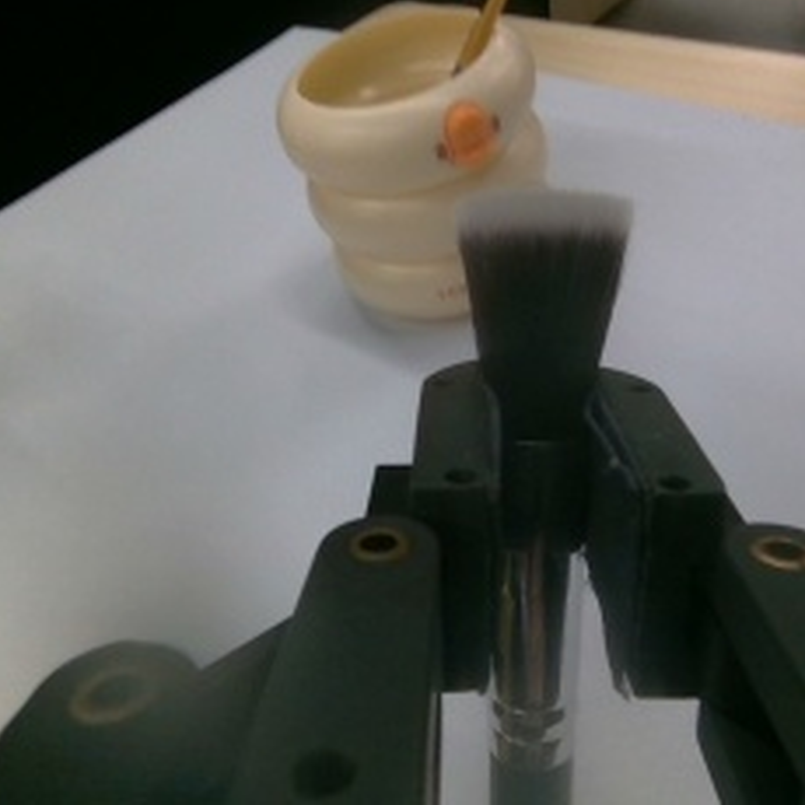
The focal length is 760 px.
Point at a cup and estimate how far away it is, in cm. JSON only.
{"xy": [404, 131], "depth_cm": 25.8}
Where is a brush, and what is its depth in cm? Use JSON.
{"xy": [544, 236], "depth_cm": 7.5}
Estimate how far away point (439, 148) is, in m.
0.26
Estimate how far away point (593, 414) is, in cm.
8.2
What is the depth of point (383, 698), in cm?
4.7
